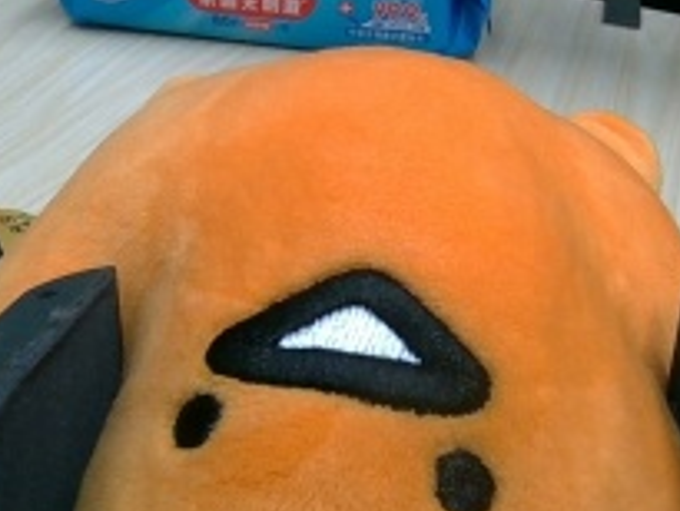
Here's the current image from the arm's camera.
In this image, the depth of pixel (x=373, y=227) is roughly 84 mm.
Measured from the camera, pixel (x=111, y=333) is 87 mm away.
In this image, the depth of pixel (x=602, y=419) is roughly 82 mm.
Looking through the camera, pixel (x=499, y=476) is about 78 mm away.
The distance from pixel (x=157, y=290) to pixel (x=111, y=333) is 8 mm.
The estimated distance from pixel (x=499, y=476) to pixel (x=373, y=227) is 31 mm.
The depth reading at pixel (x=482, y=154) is 91 mm.
